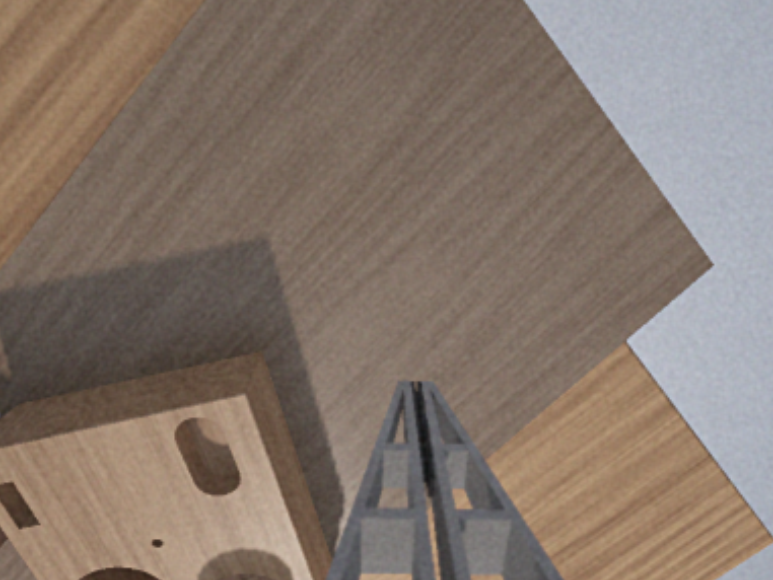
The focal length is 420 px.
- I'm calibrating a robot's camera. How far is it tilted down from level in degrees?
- 71 degrees
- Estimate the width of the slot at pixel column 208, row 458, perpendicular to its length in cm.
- 2 centimetres
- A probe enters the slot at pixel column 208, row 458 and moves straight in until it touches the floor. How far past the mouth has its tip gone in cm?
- 1 centimetre
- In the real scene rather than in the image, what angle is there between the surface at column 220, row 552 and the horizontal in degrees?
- 0 degrees
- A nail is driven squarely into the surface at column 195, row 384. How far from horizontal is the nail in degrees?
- 0 degrees
